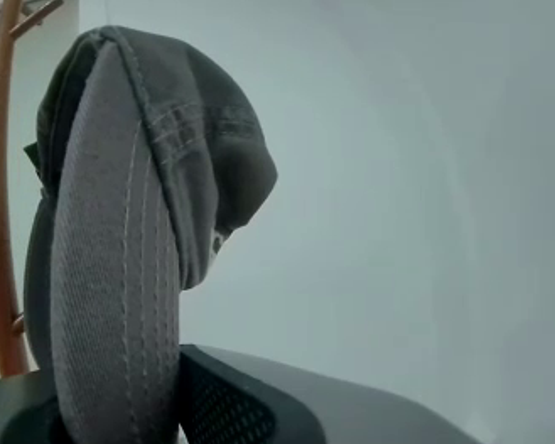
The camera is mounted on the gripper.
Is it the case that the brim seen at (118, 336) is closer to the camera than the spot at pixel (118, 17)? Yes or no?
Yes.

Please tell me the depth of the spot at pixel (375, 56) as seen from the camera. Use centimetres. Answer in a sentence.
The estimated depth of the spot at pixel (375, 56) from the camera is 85 centimetres.

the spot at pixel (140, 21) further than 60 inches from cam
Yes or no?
No.

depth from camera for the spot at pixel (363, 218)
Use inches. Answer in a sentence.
Relative to the camera, the spot at pixel (363, 218) sits at a depth of 30 inches.

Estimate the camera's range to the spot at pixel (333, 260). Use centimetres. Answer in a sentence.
In this image, the depth of the spot at pixel (333, 260) is roughly 69 centimetres.

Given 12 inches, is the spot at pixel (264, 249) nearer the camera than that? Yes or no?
No.

